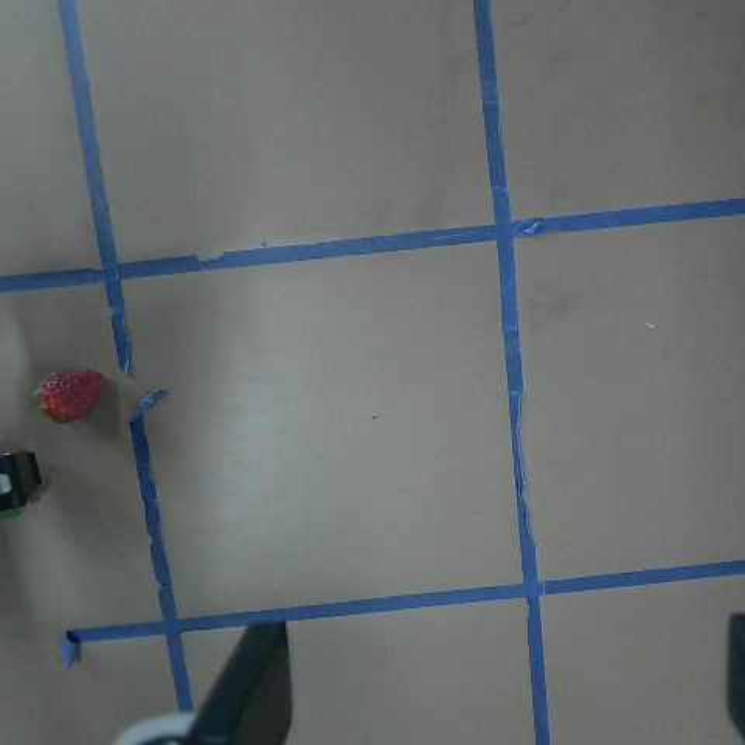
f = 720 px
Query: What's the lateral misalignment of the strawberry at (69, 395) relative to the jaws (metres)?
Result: left by 0.243
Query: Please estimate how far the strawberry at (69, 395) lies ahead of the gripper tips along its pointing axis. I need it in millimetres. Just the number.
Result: 273
